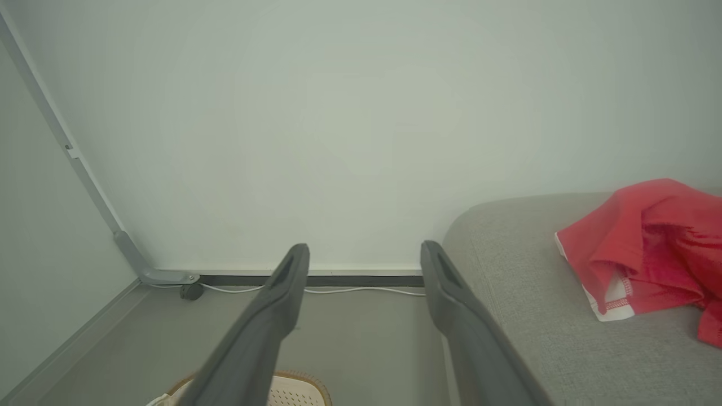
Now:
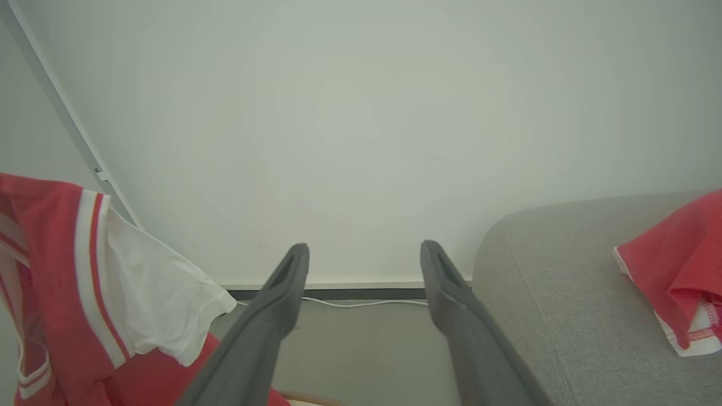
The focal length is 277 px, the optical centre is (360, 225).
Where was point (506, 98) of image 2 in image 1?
[475, 99]
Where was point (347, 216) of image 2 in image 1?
[324, 204]
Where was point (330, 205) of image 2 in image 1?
[308, 193]
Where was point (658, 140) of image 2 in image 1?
[608, 143]
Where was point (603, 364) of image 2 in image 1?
[537, 328]
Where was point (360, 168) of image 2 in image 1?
[338, 158]
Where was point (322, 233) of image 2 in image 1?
[299, 221]
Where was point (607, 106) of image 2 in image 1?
[565, 111]
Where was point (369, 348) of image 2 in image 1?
[342, 331]
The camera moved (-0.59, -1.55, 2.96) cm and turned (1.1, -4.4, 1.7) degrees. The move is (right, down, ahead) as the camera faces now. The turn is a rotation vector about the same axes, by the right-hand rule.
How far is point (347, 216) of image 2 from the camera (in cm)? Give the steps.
Match in image 1: (324, 204)
Lens distortion: small
With the camera's turn undone = (324, 204) rotated by (-1.1, 4.4, -1.7) degrees = (345, 210)
Parallax in y = 210 - 216 = -6 px, too small to triangulate
Depth ≈ 73.5 cm
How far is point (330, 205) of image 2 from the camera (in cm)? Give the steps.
Match in image 1: (308, 193)
Lens distortion: small
With the camera's turn undone = (308, 193) rotated by (-1.1, 4.4, -1.7) degrees = (329, 200)
Parallax in y = 200 - 205 = -5 px, too small to triangulate
Depth ≈ 72.7 cm
